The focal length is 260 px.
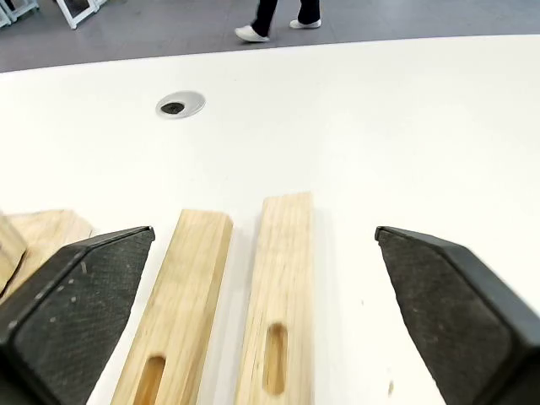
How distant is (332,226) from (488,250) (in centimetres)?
10.2

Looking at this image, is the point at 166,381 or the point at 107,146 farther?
the point at 107,146

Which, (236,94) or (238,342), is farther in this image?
(236,94)

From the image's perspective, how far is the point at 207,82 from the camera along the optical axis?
324 mm

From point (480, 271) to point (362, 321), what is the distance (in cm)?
10.3

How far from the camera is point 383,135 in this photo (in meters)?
0.24

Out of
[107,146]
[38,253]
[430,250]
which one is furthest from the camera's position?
[107,146]

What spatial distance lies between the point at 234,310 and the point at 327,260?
69 millimetres

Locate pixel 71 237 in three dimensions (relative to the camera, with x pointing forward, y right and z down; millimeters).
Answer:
(197, -149, 14)

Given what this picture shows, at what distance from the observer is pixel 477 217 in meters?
0.18

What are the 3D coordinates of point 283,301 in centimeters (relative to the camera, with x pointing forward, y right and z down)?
(14.1, 1.0, 4.5)

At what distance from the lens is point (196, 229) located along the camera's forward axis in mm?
175

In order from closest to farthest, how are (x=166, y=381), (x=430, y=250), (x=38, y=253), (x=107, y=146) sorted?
(x=430, y=250)
(x=166, y=381)
(x=38, y=253)
(x=107, y=146)

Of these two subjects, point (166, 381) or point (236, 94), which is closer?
point (166, 381)

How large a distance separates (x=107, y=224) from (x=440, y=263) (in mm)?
224

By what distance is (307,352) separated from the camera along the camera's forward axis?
5.02 inches

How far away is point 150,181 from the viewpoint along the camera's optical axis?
0.779 feet

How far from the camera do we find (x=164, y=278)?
15.5 centimetres

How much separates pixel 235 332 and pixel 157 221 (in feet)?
0.36

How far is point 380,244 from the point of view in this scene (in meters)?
0.10

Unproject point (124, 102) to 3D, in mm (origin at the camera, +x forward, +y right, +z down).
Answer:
(319, -176, -145)

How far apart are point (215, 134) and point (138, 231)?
19.8 centimetres

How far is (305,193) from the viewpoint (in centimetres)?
19.1
